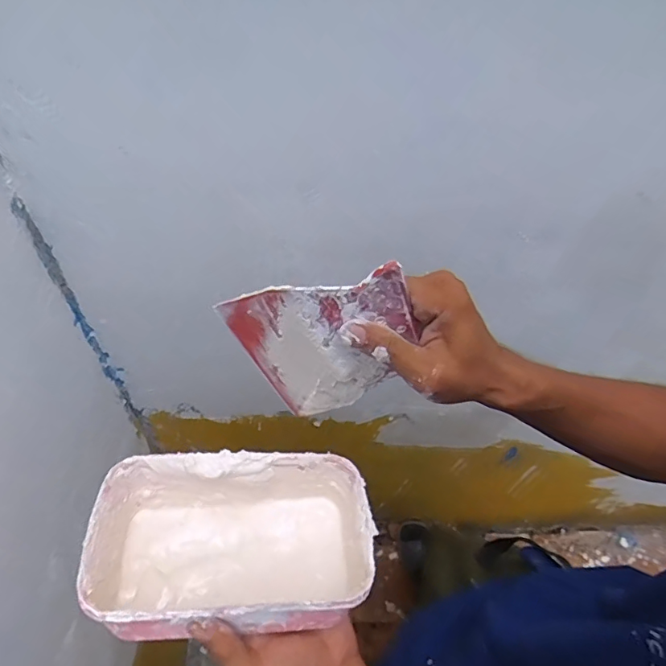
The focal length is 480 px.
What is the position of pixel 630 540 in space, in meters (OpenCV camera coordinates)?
(0.970, 0.676, 1.573)

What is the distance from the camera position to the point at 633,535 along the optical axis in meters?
1.586

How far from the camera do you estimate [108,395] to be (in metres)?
0.714

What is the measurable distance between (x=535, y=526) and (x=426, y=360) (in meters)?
1.516

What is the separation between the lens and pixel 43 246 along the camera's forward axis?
49.4 centimetres

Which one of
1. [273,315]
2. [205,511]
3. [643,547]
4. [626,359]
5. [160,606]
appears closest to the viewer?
[273,315]

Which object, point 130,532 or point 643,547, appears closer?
point 130,532

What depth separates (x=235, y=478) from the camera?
1.223ft

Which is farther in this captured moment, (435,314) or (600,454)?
(600,454)

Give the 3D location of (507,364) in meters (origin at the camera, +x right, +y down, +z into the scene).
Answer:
(0.114, 0.021, 0.314)

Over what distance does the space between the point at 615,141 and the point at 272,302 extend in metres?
0.398

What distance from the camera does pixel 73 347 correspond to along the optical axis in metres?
0.595

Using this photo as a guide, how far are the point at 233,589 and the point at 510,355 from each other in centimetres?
26.7

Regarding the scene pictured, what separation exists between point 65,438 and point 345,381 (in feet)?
1.395

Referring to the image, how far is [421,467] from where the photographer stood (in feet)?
3.689

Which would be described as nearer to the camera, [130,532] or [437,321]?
[437,321]

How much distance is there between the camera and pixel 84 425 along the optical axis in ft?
2.059

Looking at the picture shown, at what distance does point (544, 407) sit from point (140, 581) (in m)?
0.321

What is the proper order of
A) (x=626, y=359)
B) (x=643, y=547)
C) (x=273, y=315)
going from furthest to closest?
(x=643, y=547) > (x=626, y=359) > (x=273, y=315)

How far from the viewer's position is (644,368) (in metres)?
0.712

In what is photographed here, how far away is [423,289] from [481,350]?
5.6 cm

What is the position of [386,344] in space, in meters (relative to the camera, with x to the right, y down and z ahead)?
(0.032, 0.007, 0.285)

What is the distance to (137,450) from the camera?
825mm
